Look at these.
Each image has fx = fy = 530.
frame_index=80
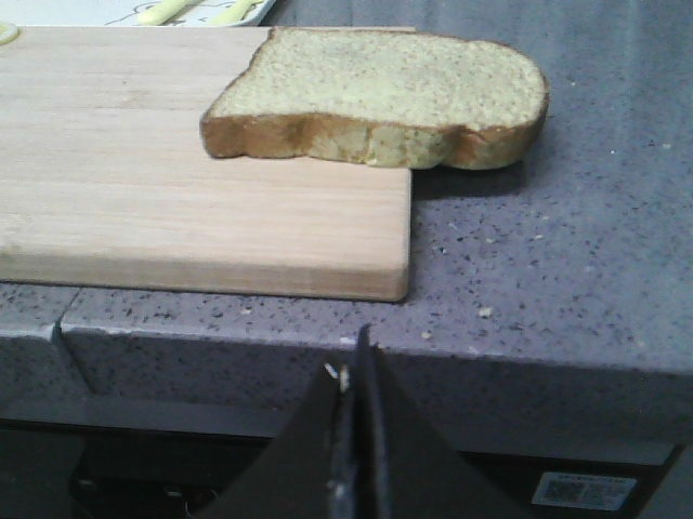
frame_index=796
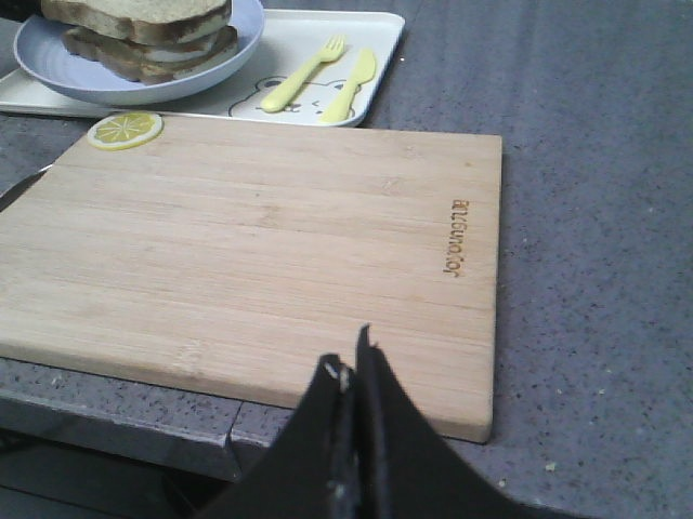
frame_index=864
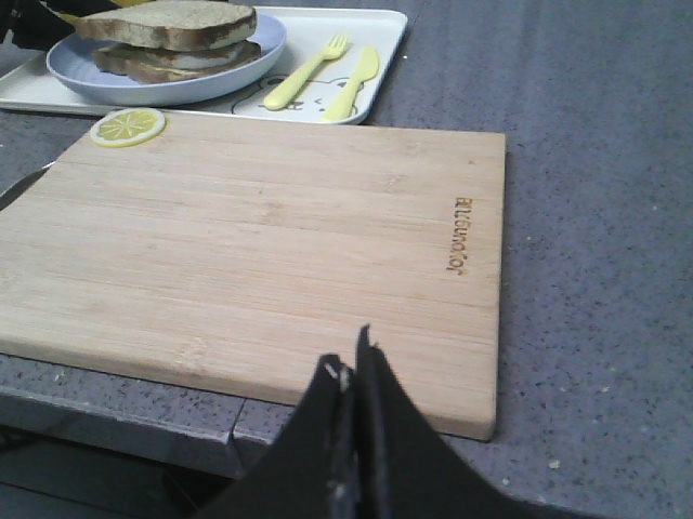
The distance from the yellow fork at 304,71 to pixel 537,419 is 39 cm.
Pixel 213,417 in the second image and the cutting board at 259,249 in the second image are 10 cm apart.
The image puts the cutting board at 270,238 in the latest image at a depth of 32 cm.
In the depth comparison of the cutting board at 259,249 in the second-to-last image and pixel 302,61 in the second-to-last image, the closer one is the cutting board at 259,249 in the second-to-last image.
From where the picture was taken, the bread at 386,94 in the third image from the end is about 23 cm away.
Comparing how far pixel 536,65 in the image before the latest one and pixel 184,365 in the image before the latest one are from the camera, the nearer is pixel 184,365 in the image before the latest one.
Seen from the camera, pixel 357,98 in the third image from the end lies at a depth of 23 cm.
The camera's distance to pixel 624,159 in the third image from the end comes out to 25 cm.
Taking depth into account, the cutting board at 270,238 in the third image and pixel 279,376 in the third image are 10 cm apart.
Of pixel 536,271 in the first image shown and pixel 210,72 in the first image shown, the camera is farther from pixel 210,72 in the first image shown.
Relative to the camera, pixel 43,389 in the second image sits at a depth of 27 cm.
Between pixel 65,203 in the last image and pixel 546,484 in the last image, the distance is 33 cm.
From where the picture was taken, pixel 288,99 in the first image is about 23 cm away.
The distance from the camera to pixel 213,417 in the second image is 25 cm.
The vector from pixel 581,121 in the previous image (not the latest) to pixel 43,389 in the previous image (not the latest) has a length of 42 cm.
